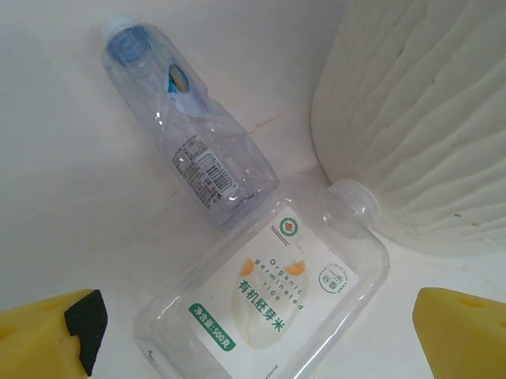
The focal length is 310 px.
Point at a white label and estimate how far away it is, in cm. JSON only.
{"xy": [269, 292], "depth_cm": 16.9}
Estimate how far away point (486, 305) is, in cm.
7.6
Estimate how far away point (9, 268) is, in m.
0.203
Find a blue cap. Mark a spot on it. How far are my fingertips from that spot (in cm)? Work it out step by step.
Where the fingertips would meet: pixel (258, 304), depth ≈ 9.4 cm
Blue cap: pixel (129, 46), depth ≈ 23.4 cm
Ahead = object depth − fingertip depth = 23.4 − 9.4 = 14.0 cm
Right of the fingertips ≈ -9.6 cm
Down from the fingertips ≈ -14.3 cm
Straight-line distance = √(ahead² + right² + down²) = √(14.0² + (-9.6)² + (-14.3)²) = 22.2 cm
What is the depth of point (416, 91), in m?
0.140
